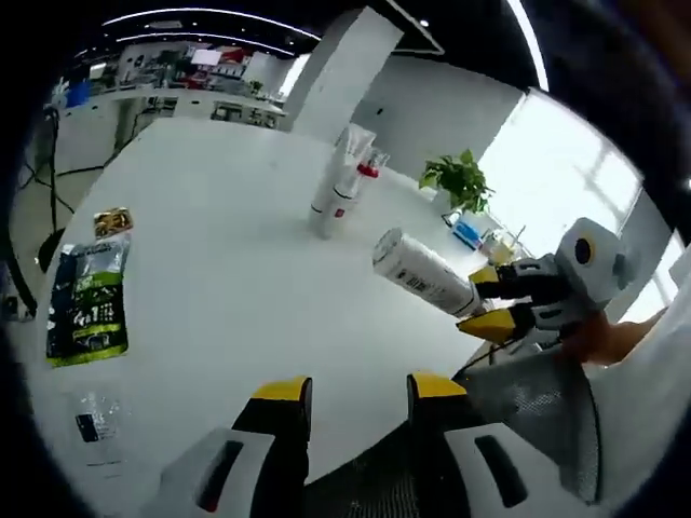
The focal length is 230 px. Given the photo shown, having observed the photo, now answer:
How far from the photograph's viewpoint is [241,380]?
150 millimetres

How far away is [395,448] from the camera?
16.2 centimetres

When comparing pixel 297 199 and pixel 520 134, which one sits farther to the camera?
pixel 520 134

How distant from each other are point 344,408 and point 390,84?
3.866 metres

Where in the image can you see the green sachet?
(91, 299)

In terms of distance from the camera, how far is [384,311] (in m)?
0.306

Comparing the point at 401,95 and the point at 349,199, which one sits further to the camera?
the point at 401,95

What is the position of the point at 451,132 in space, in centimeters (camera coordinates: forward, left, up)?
(222.1, -117.5, 171.3)

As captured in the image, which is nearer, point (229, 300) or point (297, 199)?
point (229, 300)

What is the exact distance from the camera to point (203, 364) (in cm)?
14.1

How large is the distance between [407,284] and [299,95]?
296.9 cm

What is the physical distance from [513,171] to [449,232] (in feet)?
6.300

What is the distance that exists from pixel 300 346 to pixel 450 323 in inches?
10.81

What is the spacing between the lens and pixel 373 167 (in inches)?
13.81

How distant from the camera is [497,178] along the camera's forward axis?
2.029 meters

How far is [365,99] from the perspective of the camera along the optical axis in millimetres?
2878

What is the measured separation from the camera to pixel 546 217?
1.701m

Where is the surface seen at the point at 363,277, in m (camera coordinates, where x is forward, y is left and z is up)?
(0.339, -0.011, -0.008)

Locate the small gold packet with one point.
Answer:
(112, 222)
